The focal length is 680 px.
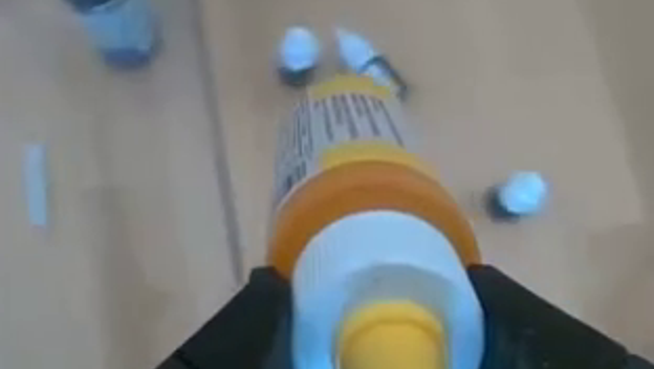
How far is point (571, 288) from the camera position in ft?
1.14

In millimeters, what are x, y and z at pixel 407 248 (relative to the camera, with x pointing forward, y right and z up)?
(94, 11, -9)

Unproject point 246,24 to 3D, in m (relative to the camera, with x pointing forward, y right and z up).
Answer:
(0.367, -0.044, 0.086)

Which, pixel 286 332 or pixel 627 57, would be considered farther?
pixel 627 57

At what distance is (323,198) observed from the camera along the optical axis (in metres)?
0.11

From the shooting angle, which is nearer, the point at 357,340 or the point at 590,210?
the point at 357,340

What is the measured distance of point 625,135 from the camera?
36.6 centimetres

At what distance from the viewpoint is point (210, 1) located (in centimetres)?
36.9

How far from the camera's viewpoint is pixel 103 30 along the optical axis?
31.5cm

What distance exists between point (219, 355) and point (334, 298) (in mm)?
23

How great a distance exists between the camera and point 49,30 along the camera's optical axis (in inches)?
14.16

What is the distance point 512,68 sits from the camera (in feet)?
1.21

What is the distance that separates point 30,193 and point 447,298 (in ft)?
0.98

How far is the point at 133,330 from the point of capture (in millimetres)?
329

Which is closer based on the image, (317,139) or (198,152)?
(317,139)

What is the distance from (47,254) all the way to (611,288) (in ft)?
0.93

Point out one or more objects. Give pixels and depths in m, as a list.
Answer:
- yellow food coloring bottle (359,227): 0.099 m

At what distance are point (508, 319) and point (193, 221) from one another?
10.70 inches
